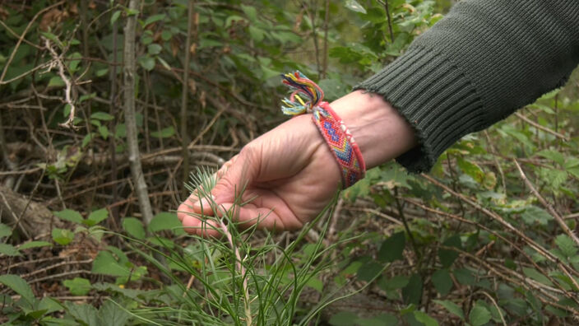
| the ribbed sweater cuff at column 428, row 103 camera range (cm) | 71 |
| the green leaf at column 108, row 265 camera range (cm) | 76 |
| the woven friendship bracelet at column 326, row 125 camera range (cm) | 70 |
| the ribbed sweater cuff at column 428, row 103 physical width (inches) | 3 |
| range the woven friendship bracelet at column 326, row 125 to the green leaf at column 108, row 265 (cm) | 24 |
